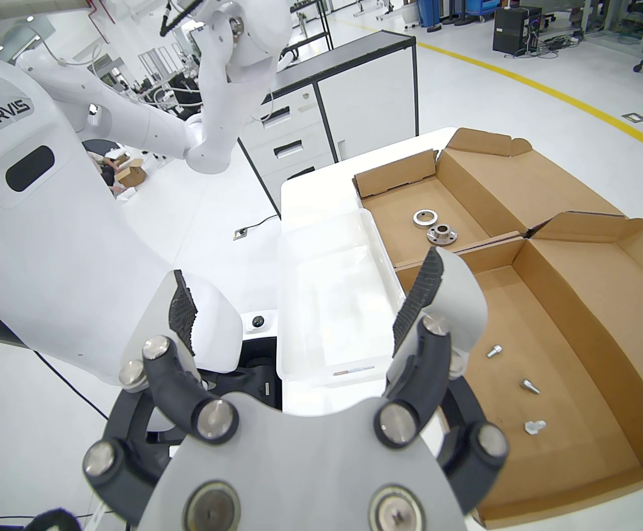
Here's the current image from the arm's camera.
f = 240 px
> Find the depth of the spot at pixel column 176, row 243. I need it in centimeters. Leave out the unit.
238.1
> Of the spot at pixel column 494, row 271 and the spot at pixel column 418, row 249, which is a longer way from the camera?
spot at pixel column 418, row 249
> Could you check which is nearer to the camera, the spot at pixel column 568, row 215 or the spot at pixel column 224, row 248?
spot at pixel column 568, row 215
